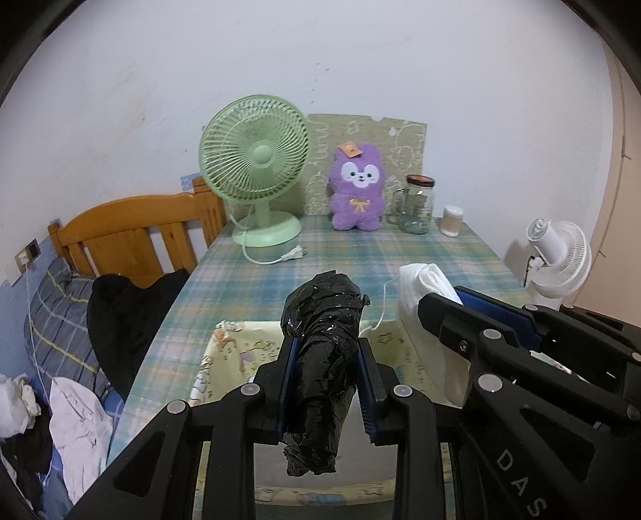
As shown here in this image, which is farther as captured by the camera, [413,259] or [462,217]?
[462,217]

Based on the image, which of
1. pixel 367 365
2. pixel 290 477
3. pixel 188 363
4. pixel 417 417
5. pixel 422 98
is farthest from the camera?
pixel 422 98

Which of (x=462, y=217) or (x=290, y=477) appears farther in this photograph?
(x=462, y=217)

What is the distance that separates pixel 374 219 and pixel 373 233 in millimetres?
32

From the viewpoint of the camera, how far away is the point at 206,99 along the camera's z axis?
453 mm

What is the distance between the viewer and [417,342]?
0.411 feet

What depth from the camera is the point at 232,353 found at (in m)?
0.223

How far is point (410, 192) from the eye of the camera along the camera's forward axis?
53.1 centimetres

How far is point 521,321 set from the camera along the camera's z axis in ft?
0.262

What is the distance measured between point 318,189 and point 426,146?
1.054ft

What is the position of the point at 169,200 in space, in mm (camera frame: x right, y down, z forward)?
(-445, -231, 586)

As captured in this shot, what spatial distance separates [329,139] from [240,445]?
2.094 ft

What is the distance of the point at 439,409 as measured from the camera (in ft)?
0.219

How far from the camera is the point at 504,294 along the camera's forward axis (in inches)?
15.37

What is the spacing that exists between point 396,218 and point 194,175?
1.863 ft

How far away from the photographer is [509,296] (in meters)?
0.384

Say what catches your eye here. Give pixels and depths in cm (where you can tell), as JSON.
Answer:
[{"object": "purple plush toy", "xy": [357, 188], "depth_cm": 53.6}, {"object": "crumpled black plastic bag", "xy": [325, 344], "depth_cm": 9.2}, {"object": "wooden headboard", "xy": [132, 232], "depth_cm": 63.5}, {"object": "cream fabric basket", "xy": [224, 356], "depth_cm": 21.1}, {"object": "white fan", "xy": [557, 260]}]

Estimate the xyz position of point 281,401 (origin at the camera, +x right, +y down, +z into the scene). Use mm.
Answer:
(-14, 39, 72)
